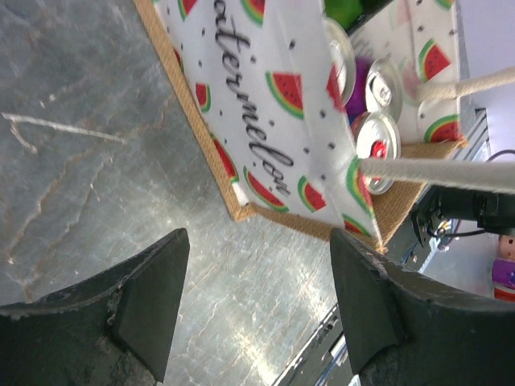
With respect to the gripper tips, the lateral displacement of the bag at 278,149 is 1.3 cm to the right.
Projected onto the approach axis, the distance from the fingertips to the bag at 278,149 comes to 6.8 cm.
